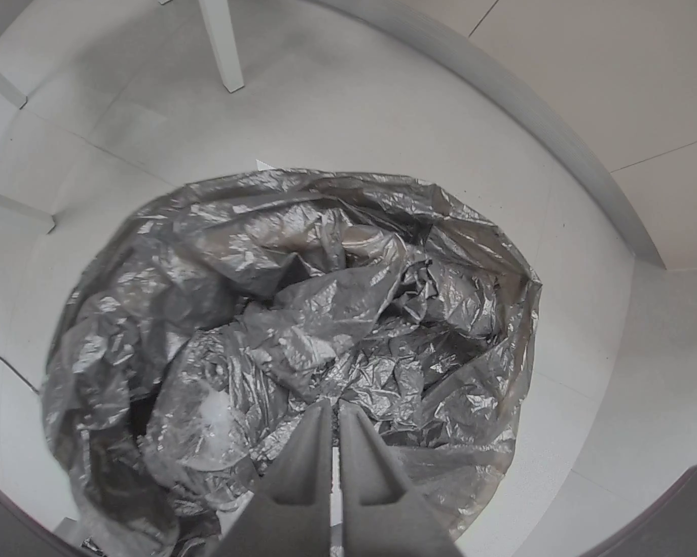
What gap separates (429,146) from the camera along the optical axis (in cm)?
39.2

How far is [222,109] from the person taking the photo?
0.318 meters

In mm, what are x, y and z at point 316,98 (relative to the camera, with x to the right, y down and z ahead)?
(-46, -278, 351)

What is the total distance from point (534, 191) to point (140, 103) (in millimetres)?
726

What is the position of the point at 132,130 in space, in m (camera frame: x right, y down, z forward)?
(-0.327, -0.224, 0.284)

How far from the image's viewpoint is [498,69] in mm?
335

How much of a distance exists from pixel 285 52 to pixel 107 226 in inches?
15.54

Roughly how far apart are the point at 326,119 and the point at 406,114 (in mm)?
138

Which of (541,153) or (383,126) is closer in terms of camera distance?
(383,126)

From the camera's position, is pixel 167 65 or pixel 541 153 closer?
pixel 167 65

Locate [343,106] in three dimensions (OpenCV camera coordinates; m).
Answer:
(-0.004, -0.267, 0.360)

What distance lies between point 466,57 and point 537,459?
32.26 inches

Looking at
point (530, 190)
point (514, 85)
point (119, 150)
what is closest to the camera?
point (119, 150)

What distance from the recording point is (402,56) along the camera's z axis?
0.390m

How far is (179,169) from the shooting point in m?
0.304

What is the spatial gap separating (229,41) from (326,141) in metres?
0.190

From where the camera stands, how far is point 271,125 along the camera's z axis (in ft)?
1.097

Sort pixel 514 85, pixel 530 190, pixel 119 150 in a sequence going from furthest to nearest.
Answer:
pixel 530 190, pixel 514 85, pixel 119 150

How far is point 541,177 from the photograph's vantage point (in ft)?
1.496

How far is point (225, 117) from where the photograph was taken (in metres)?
0.319

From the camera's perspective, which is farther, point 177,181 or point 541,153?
point 541,153

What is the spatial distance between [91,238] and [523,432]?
820mm

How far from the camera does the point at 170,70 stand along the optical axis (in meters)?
0.296
